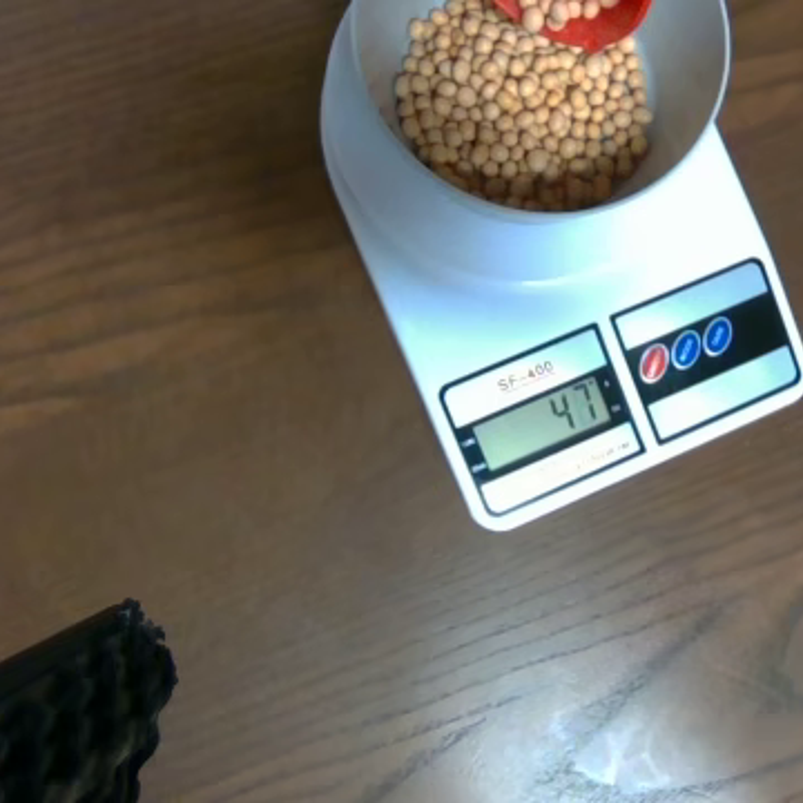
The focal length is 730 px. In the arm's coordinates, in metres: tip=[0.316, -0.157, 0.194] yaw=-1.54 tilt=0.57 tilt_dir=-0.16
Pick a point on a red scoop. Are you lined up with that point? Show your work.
Red scoop: pixel (589, 34)
Spot straight below the gripper: (449, 534)
Error right in the picture ~ 0.037 m
Error up in the picture ~ 0.158 m
Picture right, in the arm's axes = (cos(yaw), sin(yaw)) = (cos(-1.54), sin(-1.54)) = (0.031, -1.000)
Picture up, in the arm's axes = (-sin(yaw), cos(yaw)) = (1.000, 0.031)
Move = error right * picture right + error up * picture up = 0.037 * (0.031, -1.000) + 0.158 * (1.000, 0.031) = (0.159, -0.032) m
New position = tip + move = (0.316, -0.157) + (0.159, -0.032) = (0.475, -0.189) m
Distance to move = sqrt(0.159**2 + (-0.032)**2) = 0.162 m
Lined up (within 0.02 m)? 0.162 >= 0.02, so no
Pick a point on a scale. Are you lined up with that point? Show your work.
Scale: pixel (596, 326)
Spot straight below the gripper: (449, 534)
Error right in the picture ~ 0.056 m
Error up in the picture ~ 0.082 m
Picture right, in the arm's axes = (cos(yaw), sin(yaw)) = (cos(-1.54), sin(-1.54)) = (0.031, -1.000)
Picture up, in the arm's axes = (-sin(yaw), cos(yaw)) = (1.000, 0.031)
Move = error right * picture right + error up * picture up = 0.056 * (0.031, -1.000) + 0.082 * (1.000, 0.031) = (0.084, -0.053) m
New position = tip + move = (0.316, -0.157) + (0.084, -0.053) = (0.400, -0.210) m
Distance to move = sqrt(0.084**2 + (-0.053)**2) = 0.099 m
Lined up (within 0.02 m)? 0.099 >= 0.02, so no
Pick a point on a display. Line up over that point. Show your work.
Display: pixel (565, 411)
Spot straight below the gripper: (449, 534)
Error right in the picture ~ 0.044 m
Error up in the picture ~ 0.050 m
Picture right, in the arm's axes = (cos(yaw), sin(yaw)) = (cos(-1.54), sin(-1.54)) = (0.031, -1.000)
Picture up, in the arm's axes = (-sin(yaw), cos(yaw)) = (1.000, 0.031)
Move = error right * picture right + error up * picture up = 0.044 * (0.031, -1.000) + 0.050 * (1.000, 0.031) = (0.051, -0.042) m
New position = tip + move = (0.316, -0.157) + (0.051, -0.042) = (0.367, -0.199) m
Distance to move = sqrt(0.051**2 + (-0.042)**2) = 0.066 m
Lined up before the move (within 0.02 m)? 0.066 >= 0.02, so no
